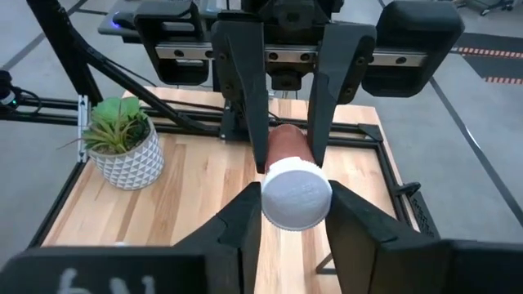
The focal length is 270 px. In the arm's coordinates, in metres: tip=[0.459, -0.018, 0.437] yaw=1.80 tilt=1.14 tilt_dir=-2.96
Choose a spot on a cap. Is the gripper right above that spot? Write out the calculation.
Cap: at (296, 194)
Going straight down, the gripper lands at: (291, 193)
Offset right in the picture ≈ -0.001 m
Offset up in the picture ≈ -0.009 m
Picture right, in the arm's axes = (cos(yaw), sin(yaw)) = (cos(1.80), sin(1.80)) = (-0.227, 0.974)
Picture up, in the arm's axes = (-sin(yaw), cos(yaw)) = (-0.974, -0.227)
Move = offset right × picture right + offset up × picture up = -0.001 × (-0.227, 0.974) + (-0.009) × (-0.974, -0.227) = (0.009, 0.001) m
Goal = tip + move = (0.459, -0.018) + (0.009, 0.001) = (0.468, -0.017) m
Distance to move = √(0.009² + 0.001²) = 0.009 m
Lined up (within 0.02 m)? 0.009 < 0.02, so yes
